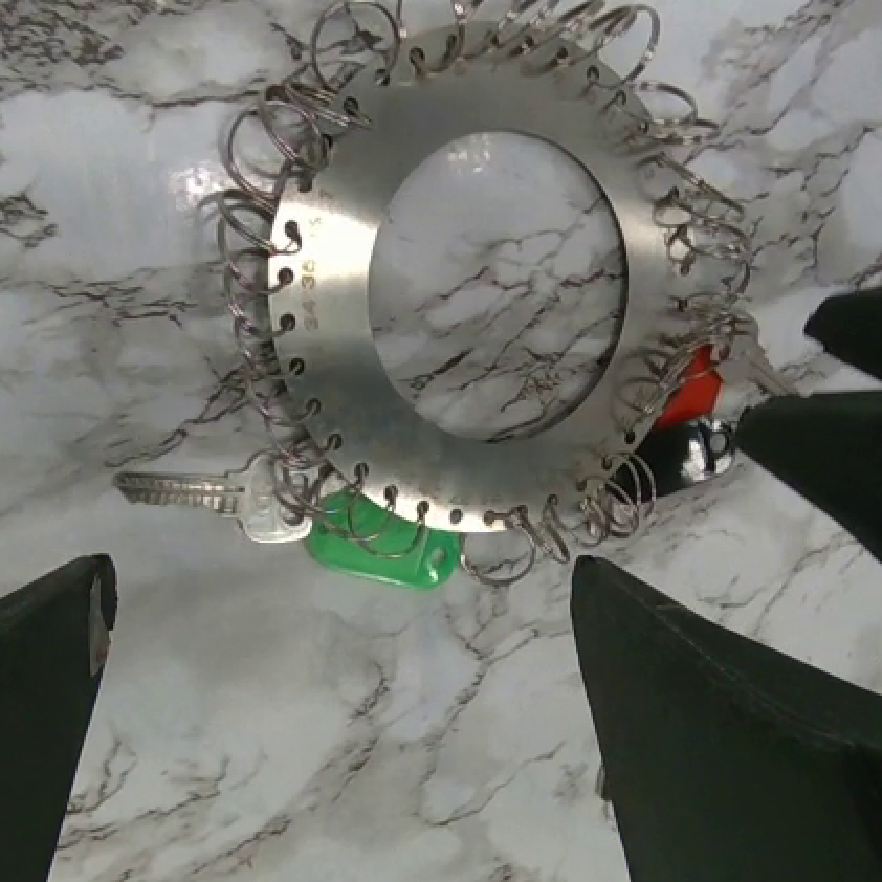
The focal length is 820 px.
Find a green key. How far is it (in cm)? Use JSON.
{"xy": [432, 552], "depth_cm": 24.3}
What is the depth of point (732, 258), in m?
0.268
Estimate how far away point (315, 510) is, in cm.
22.7
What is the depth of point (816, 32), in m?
0.261
